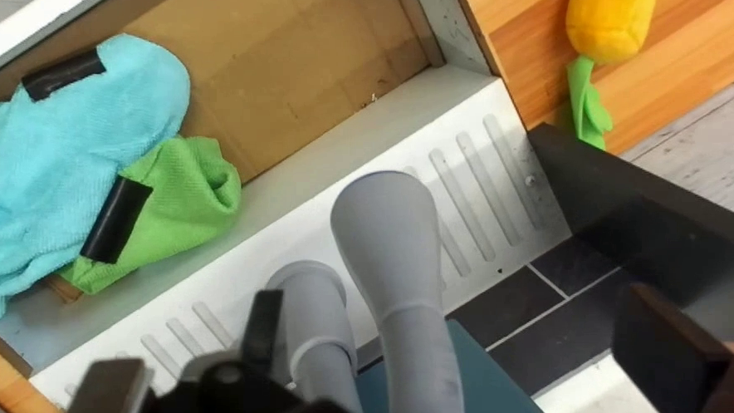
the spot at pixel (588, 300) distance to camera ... 338 millimeters
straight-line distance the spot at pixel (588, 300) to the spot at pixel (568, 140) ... 89 millimeters
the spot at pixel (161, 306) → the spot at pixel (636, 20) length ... 303 millimeters
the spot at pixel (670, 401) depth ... 128 millimeters
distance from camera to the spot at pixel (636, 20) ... 319 millimeters
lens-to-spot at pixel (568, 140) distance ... 341 millimeters
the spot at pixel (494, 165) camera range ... 370 millimeters
